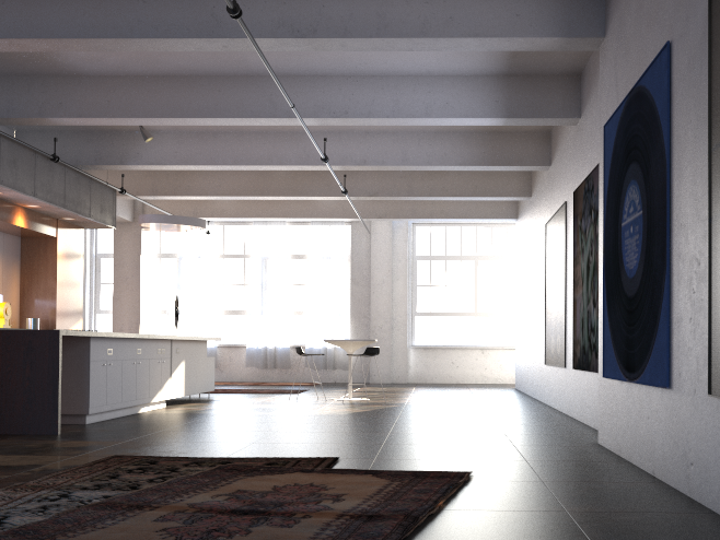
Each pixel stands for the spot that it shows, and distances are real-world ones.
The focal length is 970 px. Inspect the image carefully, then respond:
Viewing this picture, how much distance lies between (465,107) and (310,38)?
126 inches

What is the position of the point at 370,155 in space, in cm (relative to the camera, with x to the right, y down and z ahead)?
(15, -166, 1423)

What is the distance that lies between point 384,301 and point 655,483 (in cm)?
1672

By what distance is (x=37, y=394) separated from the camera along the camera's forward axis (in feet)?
29.5

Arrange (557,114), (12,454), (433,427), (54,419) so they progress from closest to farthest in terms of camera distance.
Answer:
1. (12,454)
2. (54,419)
3. (433,427)
4. (557,114)

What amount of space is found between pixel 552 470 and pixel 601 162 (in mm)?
3108

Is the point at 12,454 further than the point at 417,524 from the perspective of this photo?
Yes

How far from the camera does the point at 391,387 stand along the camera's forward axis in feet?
65.4

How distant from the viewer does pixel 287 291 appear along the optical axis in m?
22.7

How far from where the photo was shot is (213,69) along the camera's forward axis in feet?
36.9

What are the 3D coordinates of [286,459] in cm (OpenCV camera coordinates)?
(-52, 135, 684)

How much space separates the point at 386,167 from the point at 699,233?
9.40m

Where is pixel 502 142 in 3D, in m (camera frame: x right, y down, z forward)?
(2.07, -1.84, 14.09)

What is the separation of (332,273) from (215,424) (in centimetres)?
1265

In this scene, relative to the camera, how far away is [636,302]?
6710 mm

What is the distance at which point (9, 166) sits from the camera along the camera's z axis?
475 inches

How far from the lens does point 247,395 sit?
53.9 feet

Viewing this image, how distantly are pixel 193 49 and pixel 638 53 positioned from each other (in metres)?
4.01

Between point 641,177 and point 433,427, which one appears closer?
point 641,177

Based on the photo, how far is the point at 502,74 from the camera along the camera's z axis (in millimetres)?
11216

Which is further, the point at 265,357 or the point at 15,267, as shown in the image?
the point at 265,357

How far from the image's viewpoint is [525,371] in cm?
1750

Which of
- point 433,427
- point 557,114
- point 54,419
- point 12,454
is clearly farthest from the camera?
point 557,114
